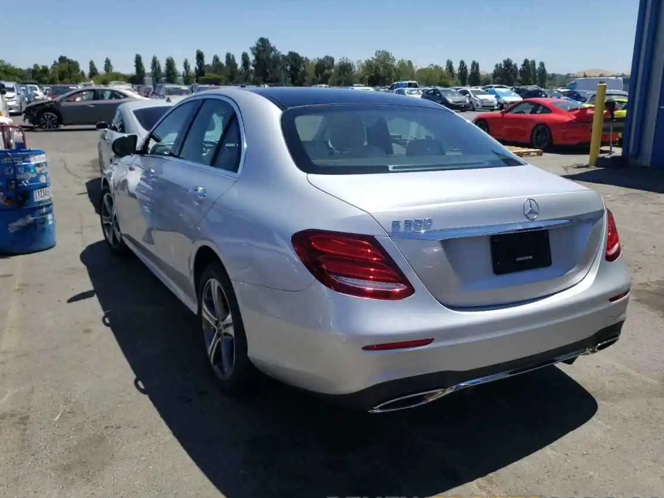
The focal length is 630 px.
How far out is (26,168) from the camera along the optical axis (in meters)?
6.40

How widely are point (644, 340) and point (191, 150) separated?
3.33m

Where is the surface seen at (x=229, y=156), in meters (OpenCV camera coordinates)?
(-0.58, -0.52, 3.61)

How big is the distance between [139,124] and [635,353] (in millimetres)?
6934

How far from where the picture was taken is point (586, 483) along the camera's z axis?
2.75 meters

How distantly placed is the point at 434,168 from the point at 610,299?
1.07m

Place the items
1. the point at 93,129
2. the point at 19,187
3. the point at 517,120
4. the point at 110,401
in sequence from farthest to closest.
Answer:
1. the point at 93,129
2. the point at 517,120
3. the point at 19,187
4. the point at 110,401

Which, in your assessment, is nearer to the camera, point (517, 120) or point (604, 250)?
point (604, 250)

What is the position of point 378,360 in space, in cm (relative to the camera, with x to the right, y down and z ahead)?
(19, 45, 254)

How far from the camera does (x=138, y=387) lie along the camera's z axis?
367cm

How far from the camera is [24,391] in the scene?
142 inches

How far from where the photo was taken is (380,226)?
8.50 feet

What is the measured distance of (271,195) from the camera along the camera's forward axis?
119 inches

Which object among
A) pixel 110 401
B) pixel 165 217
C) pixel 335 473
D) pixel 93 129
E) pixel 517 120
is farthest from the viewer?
pixel 93 129

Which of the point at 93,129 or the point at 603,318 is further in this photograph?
the point at 93,129

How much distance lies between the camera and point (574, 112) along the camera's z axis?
53.2 feet

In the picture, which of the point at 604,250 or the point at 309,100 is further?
the point at 309,100

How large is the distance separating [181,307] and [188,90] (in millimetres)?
28066

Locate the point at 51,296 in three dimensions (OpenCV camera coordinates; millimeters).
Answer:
(-2326, 399, 5276)

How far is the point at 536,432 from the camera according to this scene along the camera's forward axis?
10.4 feet

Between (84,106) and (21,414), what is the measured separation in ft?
72.9

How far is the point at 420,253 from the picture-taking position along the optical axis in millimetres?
2603

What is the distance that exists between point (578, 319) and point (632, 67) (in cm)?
1264
